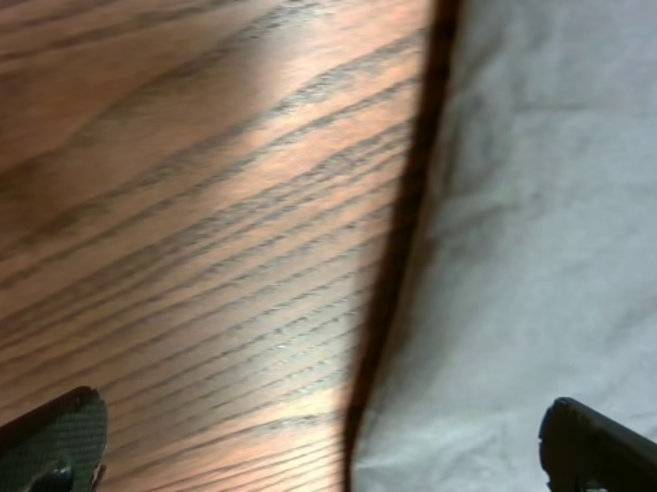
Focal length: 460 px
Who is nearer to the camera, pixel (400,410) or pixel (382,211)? It looks like pixel (382,211) is nearer.
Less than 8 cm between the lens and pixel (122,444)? No
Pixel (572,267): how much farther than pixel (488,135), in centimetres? 2.8 cm more distance.
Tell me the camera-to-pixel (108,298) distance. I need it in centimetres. Approximately 13.1 cm.
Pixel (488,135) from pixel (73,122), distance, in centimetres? Somewhere around 11.4 cm.
